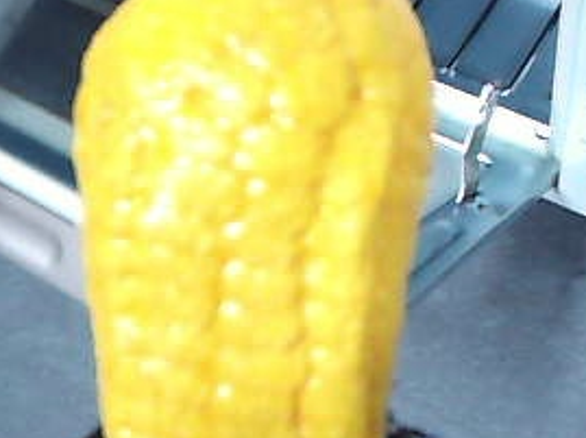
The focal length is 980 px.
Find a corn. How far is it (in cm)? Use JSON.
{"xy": [251, 105], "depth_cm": 8.6}
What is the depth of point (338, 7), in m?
0.09
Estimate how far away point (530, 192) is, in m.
0.36
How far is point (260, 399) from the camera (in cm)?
9.4
